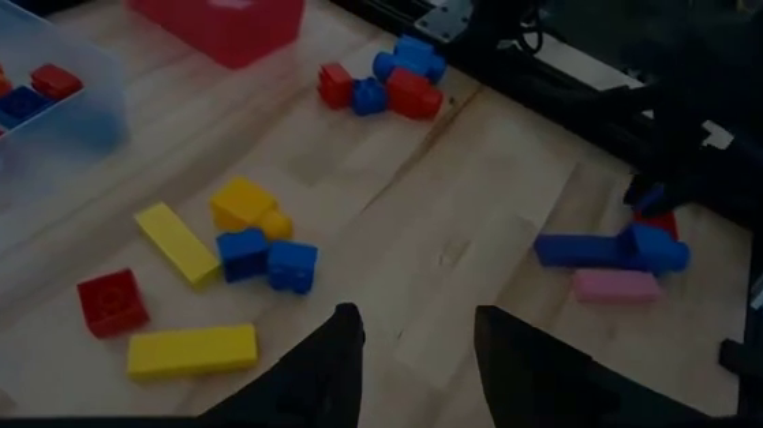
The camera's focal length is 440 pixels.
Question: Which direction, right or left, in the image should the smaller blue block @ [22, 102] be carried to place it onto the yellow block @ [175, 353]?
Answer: right

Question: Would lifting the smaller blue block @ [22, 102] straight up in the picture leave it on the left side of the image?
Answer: yes

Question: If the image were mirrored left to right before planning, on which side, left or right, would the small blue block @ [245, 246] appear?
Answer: right

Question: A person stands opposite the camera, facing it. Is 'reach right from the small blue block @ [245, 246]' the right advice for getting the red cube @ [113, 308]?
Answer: yes

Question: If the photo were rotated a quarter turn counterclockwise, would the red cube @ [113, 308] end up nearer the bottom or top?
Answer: bottom

